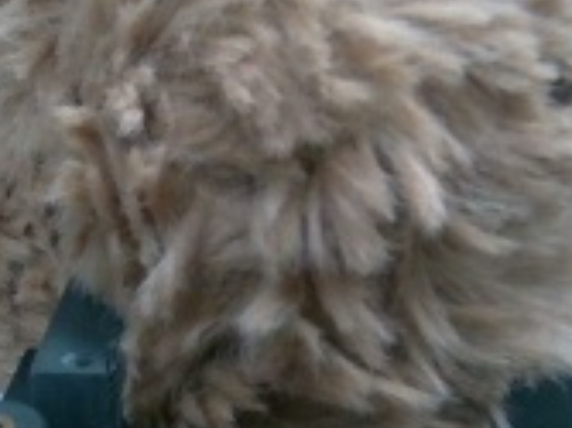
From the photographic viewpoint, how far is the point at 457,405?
0.235ft

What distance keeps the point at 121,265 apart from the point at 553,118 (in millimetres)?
43

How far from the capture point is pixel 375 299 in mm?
70

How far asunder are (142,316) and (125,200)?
0.01m

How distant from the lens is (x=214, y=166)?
2.73 inches

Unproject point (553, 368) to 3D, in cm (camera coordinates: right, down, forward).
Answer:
(2.5, 1.5, 7.2)

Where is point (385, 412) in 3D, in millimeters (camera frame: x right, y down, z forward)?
(9, 19, 70)

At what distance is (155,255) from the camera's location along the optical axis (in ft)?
0.23

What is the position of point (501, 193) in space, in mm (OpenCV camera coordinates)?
(19, -2, 70)

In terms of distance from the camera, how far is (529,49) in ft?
0.23

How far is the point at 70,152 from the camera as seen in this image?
0.243ft

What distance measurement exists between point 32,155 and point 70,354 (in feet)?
0.07

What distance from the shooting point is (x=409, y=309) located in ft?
0.23

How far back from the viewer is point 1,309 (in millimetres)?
84

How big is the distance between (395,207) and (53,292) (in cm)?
3.9

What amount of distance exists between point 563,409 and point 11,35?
68 mm

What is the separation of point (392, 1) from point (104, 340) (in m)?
0.04

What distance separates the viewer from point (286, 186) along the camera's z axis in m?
0.07
